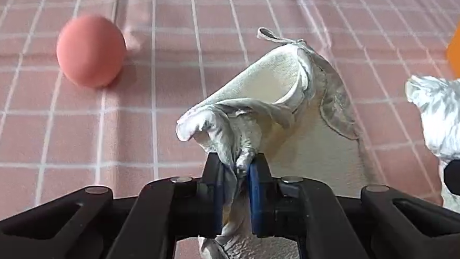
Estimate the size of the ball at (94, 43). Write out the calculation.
Real span ≈ 5.4 cm
Opposite edges: (74, 84), (107, 18)
Span in pixels = √((107 − 74)² + (84 − 18)²) = 74 px
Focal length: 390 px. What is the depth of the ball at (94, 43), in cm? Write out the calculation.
Distance = focal length × real span / span in pixels = 390 × 5.4 / 74 = 28.5 cm
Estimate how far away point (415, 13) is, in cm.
43.3
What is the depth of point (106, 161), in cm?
24.2
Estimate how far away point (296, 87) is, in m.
0.18
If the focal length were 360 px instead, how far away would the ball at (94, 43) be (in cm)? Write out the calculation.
Distance = focal length × real span / span in pixels = 360 × 5.4 / 74 = 26.3 cm
